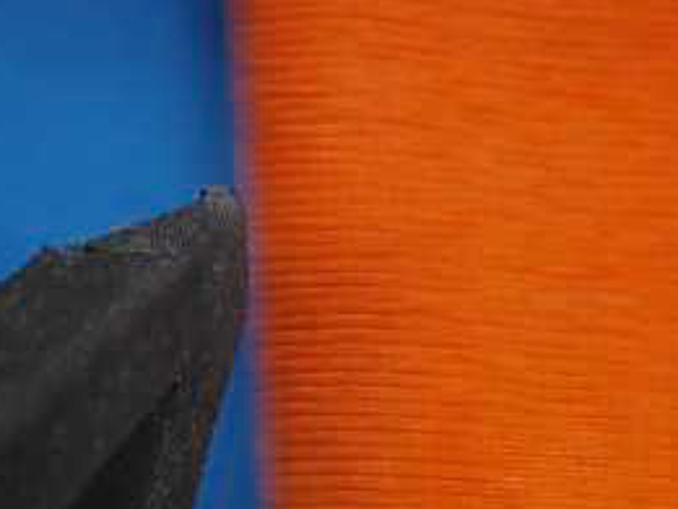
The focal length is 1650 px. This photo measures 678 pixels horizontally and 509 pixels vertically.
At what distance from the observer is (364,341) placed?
0.720ft

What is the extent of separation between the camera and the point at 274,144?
22.8 cm

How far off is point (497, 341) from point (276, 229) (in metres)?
0.03

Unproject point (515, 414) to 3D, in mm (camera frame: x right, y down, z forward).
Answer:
(23, 21, 217)

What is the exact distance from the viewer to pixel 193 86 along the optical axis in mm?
241

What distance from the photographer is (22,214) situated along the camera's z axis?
23.8cm

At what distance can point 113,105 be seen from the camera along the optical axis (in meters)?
0.24

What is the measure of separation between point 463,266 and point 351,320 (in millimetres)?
17

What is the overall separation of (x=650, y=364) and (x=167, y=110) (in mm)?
78

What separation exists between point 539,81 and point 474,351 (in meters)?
0.04

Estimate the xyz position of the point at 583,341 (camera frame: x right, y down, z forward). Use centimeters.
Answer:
(3.3, 1.2, 22.0)

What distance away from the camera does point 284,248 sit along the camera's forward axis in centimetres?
22.3

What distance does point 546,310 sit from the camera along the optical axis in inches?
8.71

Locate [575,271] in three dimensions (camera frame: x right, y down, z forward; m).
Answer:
(0.032, 0.002, 0.223)

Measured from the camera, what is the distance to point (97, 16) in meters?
0.24

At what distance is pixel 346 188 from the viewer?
22.6cm

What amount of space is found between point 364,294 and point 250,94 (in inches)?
1.33
